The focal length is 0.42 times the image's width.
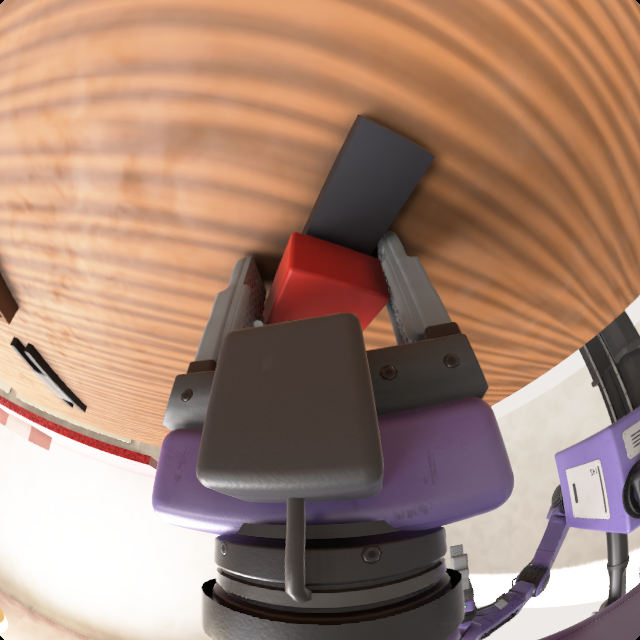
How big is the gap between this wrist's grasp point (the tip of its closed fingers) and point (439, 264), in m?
0.078

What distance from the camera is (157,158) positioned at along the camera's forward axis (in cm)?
9.9

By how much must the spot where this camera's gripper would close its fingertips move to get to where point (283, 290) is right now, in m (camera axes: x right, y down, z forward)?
(-0.015, 0.020, -0.038)

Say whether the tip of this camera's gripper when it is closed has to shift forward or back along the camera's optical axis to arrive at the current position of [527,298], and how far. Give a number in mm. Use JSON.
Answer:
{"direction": "forward", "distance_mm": 29}

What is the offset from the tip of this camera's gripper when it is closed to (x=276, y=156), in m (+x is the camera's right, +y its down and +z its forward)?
(-0.019, -0.042, -0.048)

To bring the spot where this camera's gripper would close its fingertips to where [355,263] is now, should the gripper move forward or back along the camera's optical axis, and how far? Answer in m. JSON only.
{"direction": "back", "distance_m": 0.027}

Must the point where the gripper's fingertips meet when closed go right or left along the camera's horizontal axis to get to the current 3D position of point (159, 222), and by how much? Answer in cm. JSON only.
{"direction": "left", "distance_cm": 9.0}

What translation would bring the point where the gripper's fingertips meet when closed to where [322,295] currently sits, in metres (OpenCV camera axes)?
(0.002, 0.022, -0.035)

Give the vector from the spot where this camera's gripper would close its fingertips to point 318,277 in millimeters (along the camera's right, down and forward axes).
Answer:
(1, 15, -43)

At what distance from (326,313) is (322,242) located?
3.5 centimetres

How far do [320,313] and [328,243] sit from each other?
3.5 centimetres

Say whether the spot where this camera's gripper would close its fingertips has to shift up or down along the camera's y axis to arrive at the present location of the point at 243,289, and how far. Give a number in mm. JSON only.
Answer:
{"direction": "down", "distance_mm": 18}

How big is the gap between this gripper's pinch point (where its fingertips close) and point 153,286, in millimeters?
118

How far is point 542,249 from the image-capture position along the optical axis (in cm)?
14.3

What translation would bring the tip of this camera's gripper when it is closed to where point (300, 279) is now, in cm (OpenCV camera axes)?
(-0.7, 1.6, -4.3)

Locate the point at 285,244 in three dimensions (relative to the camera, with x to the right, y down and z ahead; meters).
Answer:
(-0.019, -0.042, 0.147)

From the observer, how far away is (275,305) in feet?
0.410

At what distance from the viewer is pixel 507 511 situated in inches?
112.12

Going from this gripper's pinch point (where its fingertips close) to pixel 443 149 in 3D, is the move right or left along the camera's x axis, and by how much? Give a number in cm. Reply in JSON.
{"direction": "right", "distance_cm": 6.0}

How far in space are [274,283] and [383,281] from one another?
5.7 centimetres
